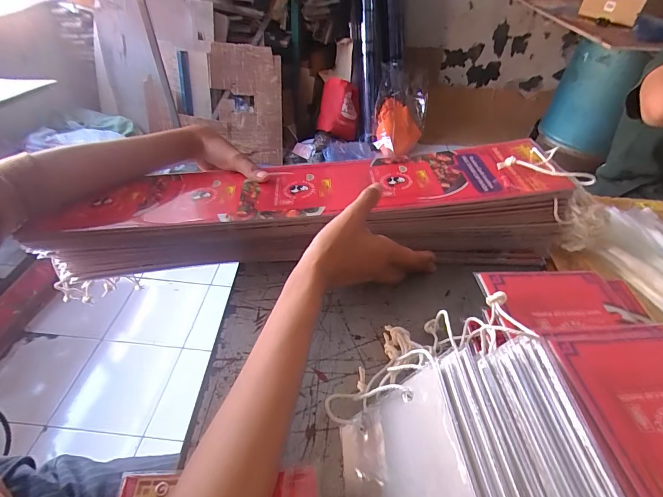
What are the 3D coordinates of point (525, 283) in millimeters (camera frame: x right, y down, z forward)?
(159, 29, 293)

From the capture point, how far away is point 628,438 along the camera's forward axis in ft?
0.662

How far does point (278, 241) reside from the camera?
38.9 cm

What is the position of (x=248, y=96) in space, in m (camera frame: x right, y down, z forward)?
(-0.457, -0.839, 1.979)

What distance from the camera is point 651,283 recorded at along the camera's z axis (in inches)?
14.63

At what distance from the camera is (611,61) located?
148.8 cm

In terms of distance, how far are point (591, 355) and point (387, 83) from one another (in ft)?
7.729

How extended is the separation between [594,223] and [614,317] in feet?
0.507

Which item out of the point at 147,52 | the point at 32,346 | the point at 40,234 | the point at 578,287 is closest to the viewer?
the point at 578,287

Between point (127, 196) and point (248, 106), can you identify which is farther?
point (248, 106)

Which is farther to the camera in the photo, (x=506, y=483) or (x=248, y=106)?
(x=248, y=106)

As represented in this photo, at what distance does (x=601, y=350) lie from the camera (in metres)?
0.243

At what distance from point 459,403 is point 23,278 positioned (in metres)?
1.627

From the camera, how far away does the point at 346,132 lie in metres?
2.259

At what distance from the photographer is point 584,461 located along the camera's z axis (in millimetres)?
176

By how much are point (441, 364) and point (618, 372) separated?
119 millimetres

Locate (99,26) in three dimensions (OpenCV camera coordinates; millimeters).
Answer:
(-1157, -1110, 1784)

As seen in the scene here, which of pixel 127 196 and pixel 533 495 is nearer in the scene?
pixel 533 495

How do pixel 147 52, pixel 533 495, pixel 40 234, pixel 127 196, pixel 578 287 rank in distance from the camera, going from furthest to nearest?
pixel 147 52, pixel 127 196, pixel 40 234, pixel 578 287, pixel 533 495

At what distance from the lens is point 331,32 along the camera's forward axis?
6.596 ft

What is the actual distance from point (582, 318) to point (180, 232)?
36.4 cm

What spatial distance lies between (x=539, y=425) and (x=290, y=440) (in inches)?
6.77

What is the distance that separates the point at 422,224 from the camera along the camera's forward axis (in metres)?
0.377
